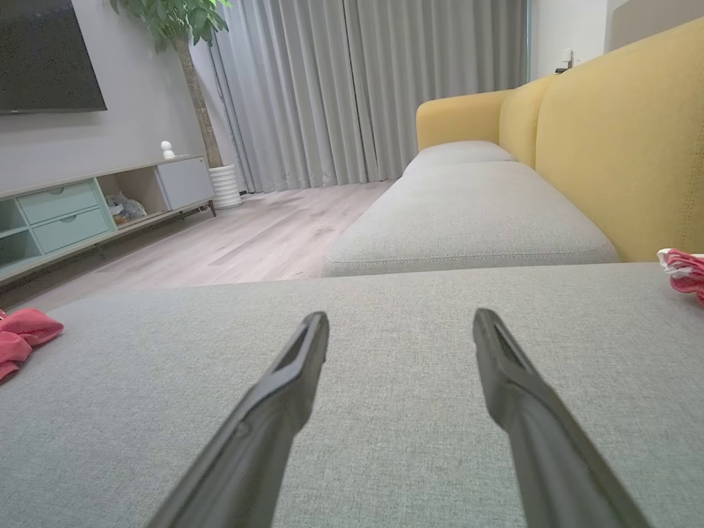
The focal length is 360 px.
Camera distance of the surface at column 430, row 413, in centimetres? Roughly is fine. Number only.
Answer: 23
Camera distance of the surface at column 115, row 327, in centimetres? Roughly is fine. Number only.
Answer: 46
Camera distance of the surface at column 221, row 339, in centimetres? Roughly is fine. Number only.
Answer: 37
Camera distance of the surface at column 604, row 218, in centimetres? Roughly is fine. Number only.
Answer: 72
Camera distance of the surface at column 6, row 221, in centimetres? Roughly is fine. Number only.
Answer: 191
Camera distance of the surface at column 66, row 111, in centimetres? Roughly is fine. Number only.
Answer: 239
